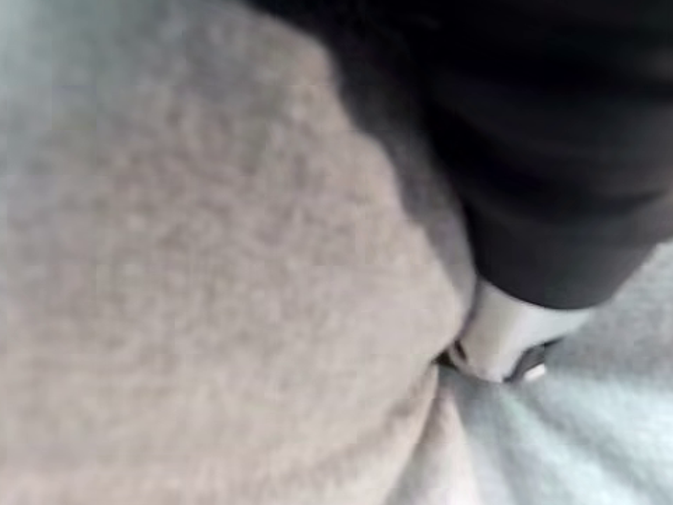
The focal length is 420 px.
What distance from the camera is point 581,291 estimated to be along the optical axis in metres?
0.07

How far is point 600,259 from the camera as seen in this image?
0.06 meters

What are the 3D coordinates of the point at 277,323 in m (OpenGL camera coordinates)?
(-0.010, -0.012, -0.075)

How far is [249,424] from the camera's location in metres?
0.08

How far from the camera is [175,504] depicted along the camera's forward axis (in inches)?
2.87

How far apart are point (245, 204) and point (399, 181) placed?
0.084 feet

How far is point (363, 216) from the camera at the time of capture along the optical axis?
0.211 feet

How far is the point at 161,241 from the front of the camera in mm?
68

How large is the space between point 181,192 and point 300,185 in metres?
0.02

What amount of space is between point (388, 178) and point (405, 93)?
13 millimetres

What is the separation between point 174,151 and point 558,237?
0.06 metres

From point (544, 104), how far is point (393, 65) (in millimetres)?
23

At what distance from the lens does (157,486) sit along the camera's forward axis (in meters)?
0.07

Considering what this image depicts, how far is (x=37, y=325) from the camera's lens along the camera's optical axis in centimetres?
6.1

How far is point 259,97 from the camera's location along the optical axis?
6.6 centimetres

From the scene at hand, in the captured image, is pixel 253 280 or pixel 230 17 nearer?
pixel 230 17

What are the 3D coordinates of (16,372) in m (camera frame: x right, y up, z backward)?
(-0.042, -0.016, -0.060)

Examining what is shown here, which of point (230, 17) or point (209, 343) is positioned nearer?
point (230, 17)

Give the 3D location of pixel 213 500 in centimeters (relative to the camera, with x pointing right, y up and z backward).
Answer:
(-1.8, -3.7, -6.6)
